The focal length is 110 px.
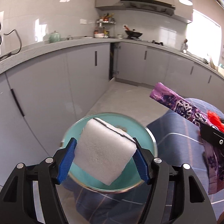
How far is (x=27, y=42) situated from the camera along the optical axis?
1.998 ft

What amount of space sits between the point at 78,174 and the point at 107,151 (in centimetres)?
15.1

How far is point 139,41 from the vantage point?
133.3 cm

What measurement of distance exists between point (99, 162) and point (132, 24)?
235.5 centimetres

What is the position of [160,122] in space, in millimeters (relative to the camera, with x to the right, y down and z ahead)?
(162, 34, 325)

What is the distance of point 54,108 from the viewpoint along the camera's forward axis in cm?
59.2

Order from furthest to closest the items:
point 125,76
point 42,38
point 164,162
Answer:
point 125,76 > point 42,38 > point 164,162

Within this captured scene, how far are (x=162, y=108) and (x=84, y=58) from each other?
1221mm

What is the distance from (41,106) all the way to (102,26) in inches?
80.68

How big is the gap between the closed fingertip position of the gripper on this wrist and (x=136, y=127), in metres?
0.18

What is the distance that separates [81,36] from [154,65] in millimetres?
1252

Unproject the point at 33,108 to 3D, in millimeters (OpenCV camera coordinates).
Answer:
(-393, -20, 430)

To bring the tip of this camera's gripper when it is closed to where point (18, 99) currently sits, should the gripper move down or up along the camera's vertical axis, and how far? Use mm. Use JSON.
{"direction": "up", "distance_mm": 92}

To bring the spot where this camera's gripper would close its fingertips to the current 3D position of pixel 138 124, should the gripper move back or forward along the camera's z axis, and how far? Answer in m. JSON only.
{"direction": "forward", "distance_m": 0.159}

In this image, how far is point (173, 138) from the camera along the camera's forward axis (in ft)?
0.78

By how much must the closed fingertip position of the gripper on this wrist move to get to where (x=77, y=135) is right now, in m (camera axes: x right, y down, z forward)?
(-0.084, 0.030, 0.154)

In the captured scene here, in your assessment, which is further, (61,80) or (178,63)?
(178,63)

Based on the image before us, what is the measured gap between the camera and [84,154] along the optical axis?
3.86 inches

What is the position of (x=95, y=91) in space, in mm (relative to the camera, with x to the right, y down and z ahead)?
(-183, -230, 1134)

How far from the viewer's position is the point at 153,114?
4.237ft

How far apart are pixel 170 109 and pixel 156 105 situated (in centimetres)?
144.7

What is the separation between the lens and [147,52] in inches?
55.59

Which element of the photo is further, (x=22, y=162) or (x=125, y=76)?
(x=125, y=76)

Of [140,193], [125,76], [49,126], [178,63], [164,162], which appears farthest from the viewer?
[125,76]

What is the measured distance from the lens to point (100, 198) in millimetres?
296

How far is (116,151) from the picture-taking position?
9.2 centimetres

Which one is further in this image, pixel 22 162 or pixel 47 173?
pixel 22 162
